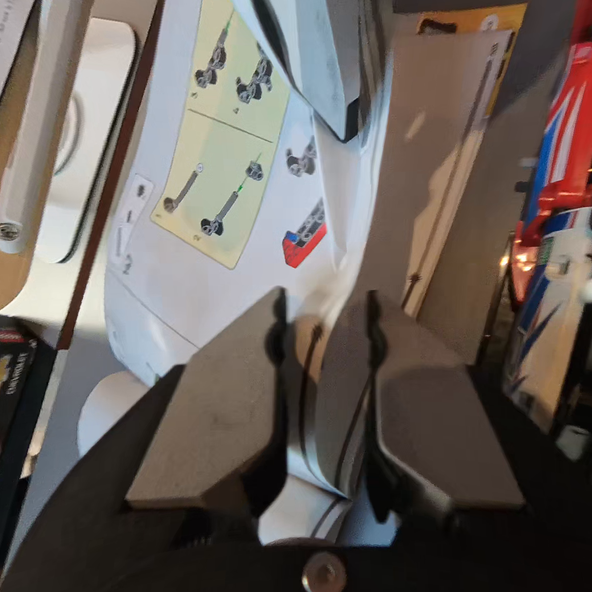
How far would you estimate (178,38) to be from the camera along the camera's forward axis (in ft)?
0.850

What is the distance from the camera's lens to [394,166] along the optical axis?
0.200m

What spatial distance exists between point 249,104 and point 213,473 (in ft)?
0.699

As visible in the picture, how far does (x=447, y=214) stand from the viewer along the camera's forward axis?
0.182 metres

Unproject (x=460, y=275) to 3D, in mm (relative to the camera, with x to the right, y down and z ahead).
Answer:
(84, -10, 175)

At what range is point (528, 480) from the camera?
2.34 inches

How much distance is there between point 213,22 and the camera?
9.42 inches

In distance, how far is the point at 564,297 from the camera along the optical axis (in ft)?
0.364

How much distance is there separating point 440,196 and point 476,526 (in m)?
0.165

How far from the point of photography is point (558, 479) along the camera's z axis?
59 millimetres

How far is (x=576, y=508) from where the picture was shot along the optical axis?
54 mm

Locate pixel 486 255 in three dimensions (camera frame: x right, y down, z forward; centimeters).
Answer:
(9.4, -2.0, 17.0)

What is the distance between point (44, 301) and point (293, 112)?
32.2 cm

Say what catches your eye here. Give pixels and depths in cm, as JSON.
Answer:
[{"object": "pale table", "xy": [471, 264], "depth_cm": 17.3}]
